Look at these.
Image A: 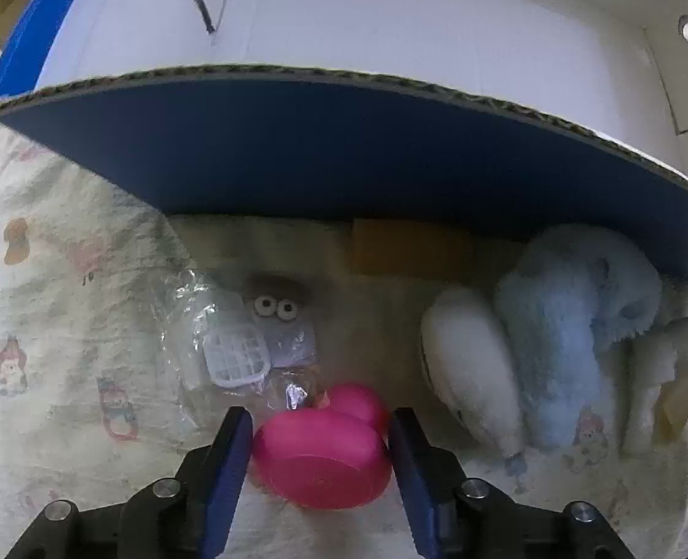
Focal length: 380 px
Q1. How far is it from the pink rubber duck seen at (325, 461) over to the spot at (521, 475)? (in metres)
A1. 0.096 metres

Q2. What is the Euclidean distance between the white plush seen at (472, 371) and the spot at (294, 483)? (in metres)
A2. 0.060 metres

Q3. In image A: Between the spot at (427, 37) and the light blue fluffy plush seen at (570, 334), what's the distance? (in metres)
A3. 0.173 metres

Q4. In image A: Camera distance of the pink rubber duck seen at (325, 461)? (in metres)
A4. 0.089 metres

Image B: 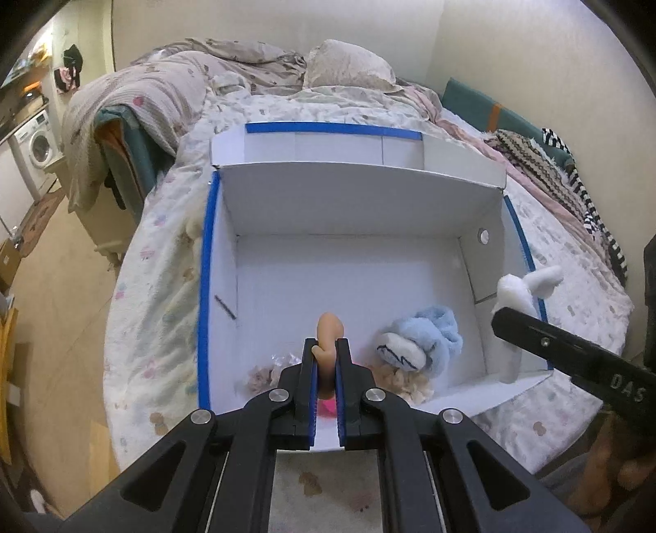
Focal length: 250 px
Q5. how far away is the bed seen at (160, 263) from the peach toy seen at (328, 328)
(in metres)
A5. 0.298 metres

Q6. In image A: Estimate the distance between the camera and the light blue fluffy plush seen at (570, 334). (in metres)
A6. 0.092 metres

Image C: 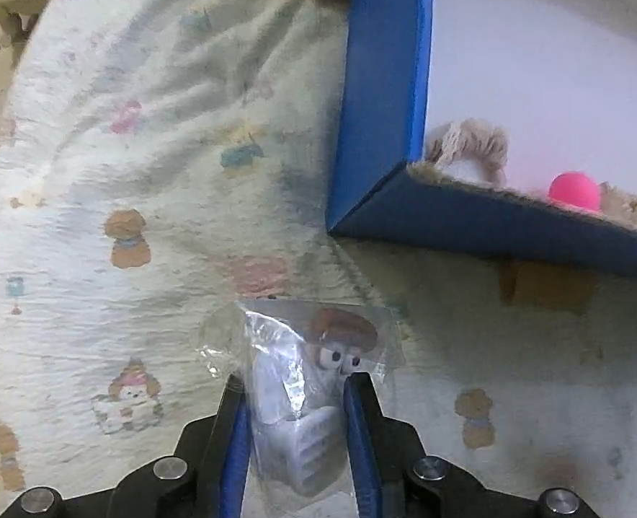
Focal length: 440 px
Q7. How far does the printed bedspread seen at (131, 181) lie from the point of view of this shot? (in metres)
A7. 0.190 metres

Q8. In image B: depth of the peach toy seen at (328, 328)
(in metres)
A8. 0.119 metres

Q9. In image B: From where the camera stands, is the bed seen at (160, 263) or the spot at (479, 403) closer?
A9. the spot at (479, 403)

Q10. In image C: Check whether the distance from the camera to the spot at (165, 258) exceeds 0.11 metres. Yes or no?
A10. yes

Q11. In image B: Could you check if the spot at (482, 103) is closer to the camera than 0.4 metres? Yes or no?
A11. no

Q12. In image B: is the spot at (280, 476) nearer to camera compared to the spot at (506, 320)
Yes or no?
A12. no

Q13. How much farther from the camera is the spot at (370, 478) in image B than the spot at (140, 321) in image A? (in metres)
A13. 0.062 metres

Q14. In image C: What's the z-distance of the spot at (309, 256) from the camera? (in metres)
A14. 0.188 metres

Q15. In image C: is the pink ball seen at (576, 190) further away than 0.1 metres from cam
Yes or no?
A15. yes

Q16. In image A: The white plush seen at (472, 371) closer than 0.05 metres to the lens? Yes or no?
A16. no

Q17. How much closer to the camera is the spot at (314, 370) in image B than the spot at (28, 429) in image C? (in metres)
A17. 0.046 metres

